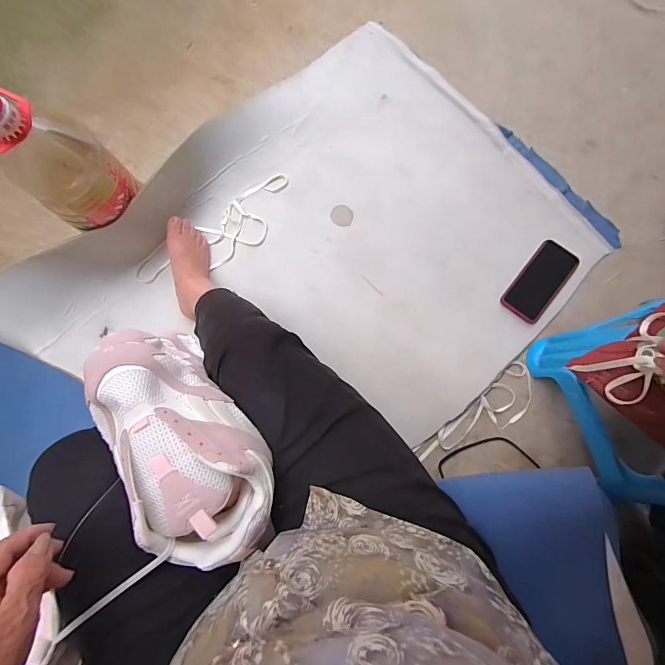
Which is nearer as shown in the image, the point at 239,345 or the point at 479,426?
the point at 239,345

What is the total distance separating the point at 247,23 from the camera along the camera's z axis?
89.7 cm

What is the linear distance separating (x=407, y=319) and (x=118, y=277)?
0.609 meters

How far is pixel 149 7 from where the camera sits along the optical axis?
89.4cm

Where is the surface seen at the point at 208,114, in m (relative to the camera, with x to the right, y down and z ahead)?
(-0.274, -0.481, 0.842)

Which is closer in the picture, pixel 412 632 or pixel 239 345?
pixel 412 632

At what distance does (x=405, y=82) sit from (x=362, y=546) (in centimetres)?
91.0

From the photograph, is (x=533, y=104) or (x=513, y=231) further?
(x=533, y=104)

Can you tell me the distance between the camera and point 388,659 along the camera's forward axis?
0.617 feet

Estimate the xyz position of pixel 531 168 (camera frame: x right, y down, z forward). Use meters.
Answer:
(0.417, -0.344, 0.800)

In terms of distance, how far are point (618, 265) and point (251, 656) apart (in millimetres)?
896

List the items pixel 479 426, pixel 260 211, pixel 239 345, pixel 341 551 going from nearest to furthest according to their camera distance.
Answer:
1. pixel 341 551
2. pixel 239 345
3. pixel 479 426
4. pixel 260 211

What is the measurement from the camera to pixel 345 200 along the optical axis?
32.22 inches

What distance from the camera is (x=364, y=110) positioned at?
2.785 ft

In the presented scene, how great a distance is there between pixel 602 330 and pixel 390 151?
550 mm

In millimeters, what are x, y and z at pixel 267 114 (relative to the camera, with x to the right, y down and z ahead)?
(-139, -467, 820)

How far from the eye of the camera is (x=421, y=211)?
79.8 centimetres

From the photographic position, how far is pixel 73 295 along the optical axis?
0.779 m

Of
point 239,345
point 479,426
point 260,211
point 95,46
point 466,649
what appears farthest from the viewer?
point 95,46

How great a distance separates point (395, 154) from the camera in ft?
2.735

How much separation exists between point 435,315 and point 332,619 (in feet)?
1.960

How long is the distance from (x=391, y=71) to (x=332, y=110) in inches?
6.24

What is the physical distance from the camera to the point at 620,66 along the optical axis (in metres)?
0.841
